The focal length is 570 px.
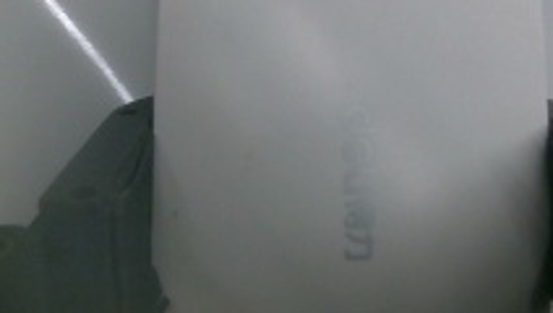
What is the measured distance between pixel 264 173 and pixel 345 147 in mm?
12

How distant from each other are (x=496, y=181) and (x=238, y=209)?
0.126ft

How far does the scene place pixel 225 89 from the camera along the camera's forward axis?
0.271ft

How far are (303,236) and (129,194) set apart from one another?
0.99 inches

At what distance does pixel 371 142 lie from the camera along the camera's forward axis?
0.270 feet

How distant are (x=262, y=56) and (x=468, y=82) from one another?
0.102ft

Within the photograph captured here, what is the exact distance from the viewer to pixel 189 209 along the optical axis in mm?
84

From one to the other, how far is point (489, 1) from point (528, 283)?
43mm

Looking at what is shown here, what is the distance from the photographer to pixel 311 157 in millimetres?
82

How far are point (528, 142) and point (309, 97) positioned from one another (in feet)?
0.112

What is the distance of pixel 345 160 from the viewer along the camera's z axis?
0.082m

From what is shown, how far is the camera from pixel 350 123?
82 mm

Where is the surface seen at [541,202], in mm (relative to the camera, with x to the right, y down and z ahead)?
(40, 7, 86)

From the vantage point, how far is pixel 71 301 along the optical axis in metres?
0.073

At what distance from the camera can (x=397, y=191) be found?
0.082m

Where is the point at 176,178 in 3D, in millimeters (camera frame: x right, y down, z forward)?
(-15, 3, 84)

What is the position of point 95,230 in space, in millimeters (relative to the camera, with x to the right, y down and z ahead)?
(-22, 9, 71)

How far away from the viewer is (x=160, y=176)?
0.277 ft
